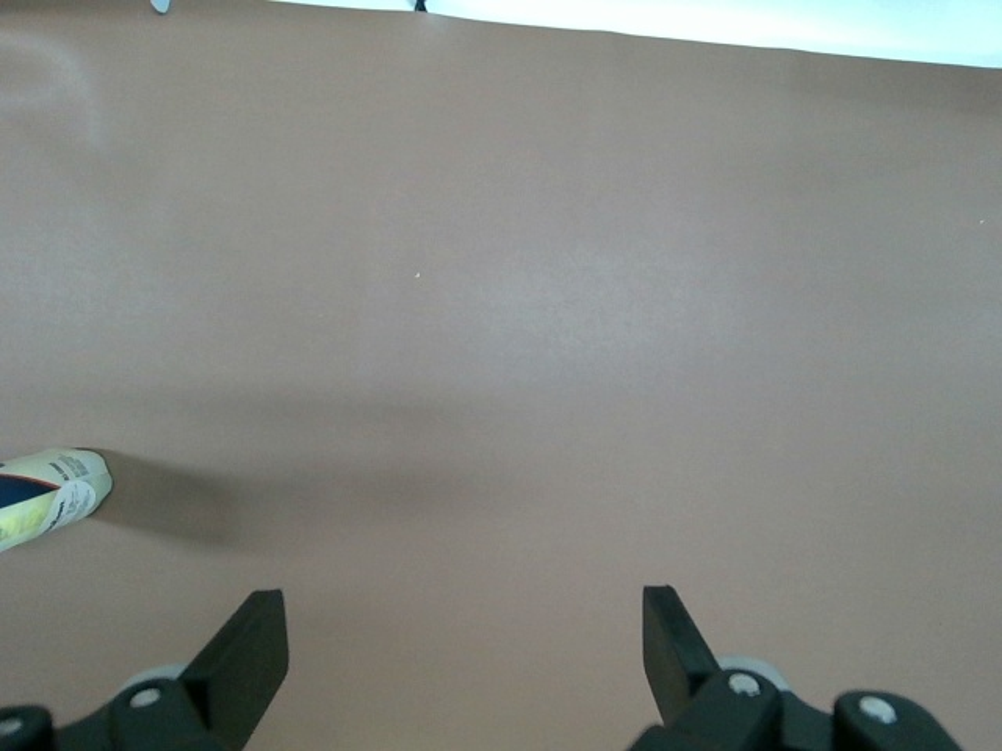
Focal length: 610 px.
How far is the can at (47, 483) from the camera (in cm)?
57.0
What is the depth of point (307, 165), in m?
0.614
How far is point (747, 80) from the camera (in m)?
0.621
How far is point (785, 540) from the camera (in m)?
0.650
